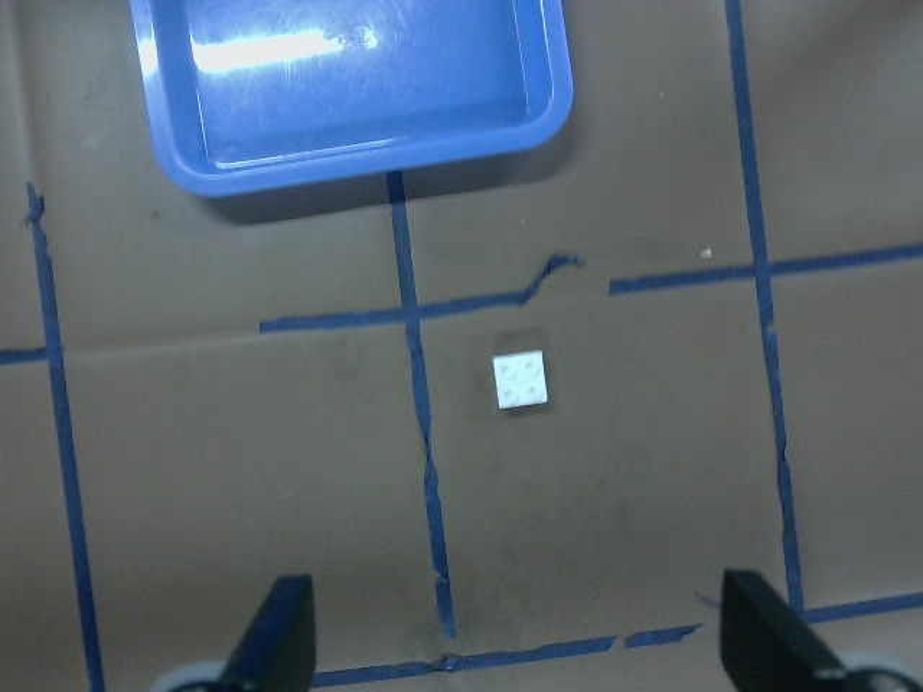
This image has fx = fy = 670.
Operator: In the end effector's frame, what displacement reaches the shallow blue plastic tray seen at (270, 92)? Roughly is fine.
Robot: Estimate: 14 centimetres left, 20 centimetres up and 31 centimetres forward.
